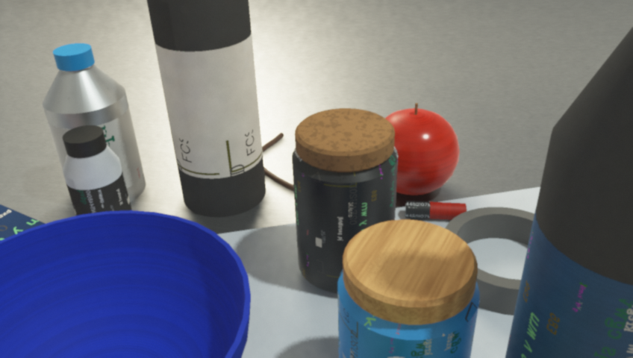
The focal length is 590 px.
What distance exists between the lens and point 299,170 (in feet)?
1.249

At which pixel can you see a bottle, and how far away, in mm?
[93,172], 449 mm

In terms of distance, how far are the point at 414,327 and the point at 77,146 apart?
29.6cm

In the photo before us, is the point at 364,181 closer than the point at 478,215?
Yes

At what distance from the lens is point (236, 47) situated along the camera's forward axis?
44.2 centimetres

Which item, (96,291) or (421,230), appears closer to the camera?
(421,230)

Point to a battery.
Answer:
(434, 209)

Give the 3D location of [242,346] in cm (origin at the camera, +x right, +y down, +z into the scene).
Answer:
(-3.7, 8.5, 29.7)

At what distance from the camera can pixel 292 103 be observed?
705 mm

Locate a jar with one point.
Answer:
(407, 293)

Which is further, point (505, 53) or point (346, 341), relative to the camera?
point (505, 53)

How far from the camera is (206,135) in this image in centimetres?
46.7

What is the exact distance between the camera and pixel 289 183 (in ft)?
1.778

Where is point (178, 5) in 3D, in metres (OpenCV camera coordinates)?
(-0.098, -0.122, 0.413)

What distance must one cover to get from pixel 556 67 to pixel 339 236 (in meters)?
0.523

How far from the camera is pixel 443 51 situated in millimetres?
836

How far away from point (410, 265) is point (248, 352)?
14.9 cm

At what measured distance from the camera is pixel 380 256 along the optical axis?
0.292 m

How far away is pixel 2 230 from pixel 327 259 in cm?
25.9

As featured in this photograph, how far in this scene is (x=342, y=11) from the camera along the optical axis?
1.018 meters
